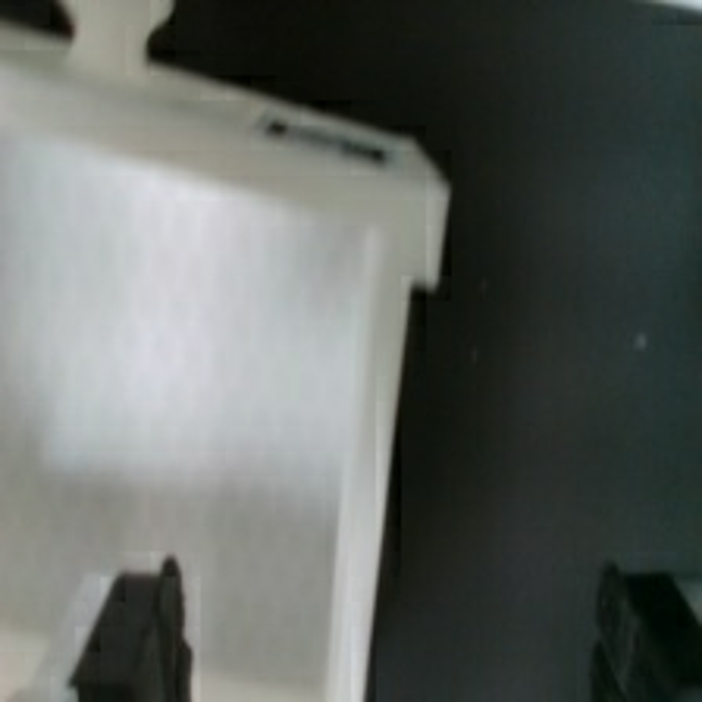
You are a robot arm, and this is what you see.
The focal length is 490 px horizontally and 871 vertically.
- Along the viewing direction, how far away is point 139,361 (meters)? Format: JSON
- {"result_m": 0.119}
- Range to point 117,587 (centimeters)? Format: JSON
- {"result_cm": 7.8}
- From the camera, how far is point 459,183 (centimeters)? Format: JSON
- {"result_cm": 11.4}
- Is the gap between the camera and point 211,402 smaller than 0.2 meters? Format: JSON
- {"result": true}
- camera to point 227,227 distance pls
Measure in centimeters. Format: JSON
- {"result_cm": 11.4}
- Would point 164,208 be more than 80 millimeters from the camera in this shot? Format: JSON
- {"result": true}
